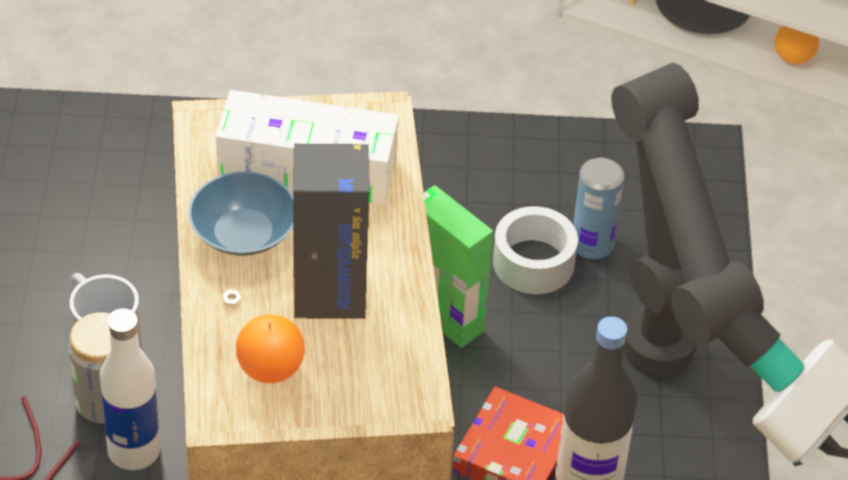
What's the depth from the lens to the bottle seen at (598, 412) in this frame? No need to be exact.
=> The bottle seen at (598, 412) sits about 2.5 metres away.
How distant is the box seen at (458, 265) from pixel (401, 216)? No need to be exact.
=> Roughly 0.2 metres.
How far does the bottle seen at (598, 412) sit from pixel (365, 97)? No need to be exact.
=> Close to 0.5 metres.
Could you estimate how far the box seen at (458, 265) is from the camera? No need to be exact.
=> It's 2.7 metres away.
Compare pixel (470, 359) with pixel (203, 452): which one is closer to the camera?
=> Pixel (203, 452) is closer.
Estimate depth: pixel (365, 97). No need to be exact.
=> Looks like 2.7 metres.
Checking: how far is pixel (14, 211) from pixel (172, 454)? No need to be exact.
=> 0.4 metres
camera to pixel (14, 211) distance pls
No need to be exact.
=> Pixel (14, 211) sits about 2.9 metres away.
